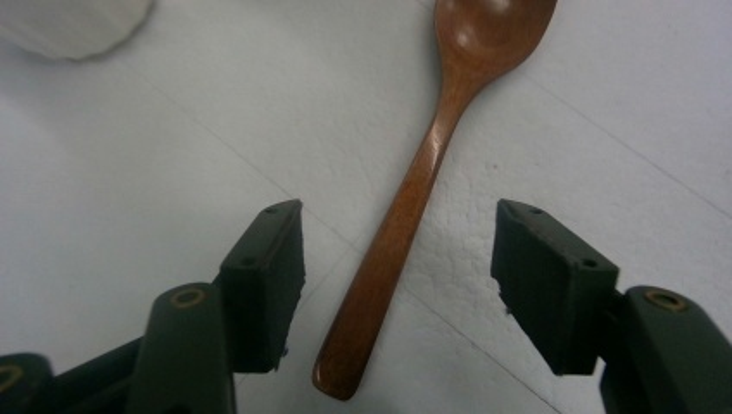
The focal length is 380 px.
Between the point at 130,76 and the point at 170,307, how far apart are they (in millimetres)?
122

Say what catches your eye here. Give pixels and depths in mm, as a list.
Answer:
- spoon [415, 199]: 129 mm

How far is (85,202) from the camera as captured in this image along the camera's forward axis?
13.8cm

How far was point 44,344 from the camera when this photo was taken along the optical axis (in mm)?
131

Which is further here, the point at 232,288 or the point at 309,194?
the point at 309,194

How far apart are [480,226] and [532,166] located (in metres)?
0.030

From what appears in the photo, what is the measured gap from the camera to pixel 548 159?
0.140 meters

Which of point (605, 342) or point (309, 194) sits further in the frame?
point (309, 194)

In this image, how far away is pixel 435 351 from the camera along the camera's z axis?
130 millimetres

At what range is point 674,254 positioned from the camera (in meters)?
0.134

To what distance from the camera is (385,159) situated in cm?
14.0

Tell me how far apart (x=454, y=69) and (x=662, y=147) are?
0.084m

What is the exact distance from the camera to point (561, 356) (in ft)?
0.233

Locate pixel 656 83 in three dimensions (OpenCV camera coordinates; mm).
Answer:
(113, -48, 144)

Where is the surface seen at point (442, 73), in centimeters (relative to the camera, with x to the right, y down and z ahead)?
(2.8, -4.8, 13.4)

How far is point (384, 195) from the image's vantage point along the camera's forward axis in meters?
0.138
